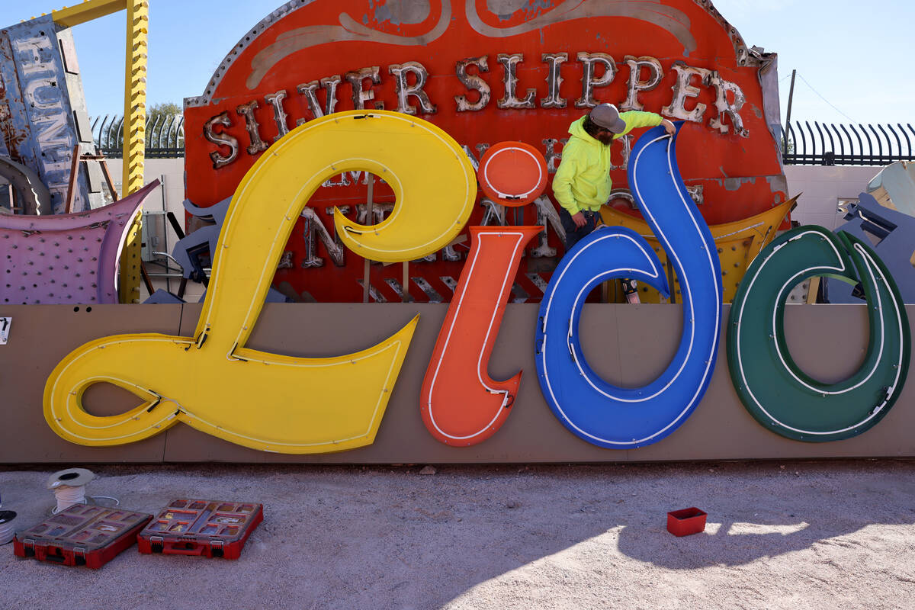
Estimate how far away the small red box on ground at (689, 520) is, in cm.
384.2
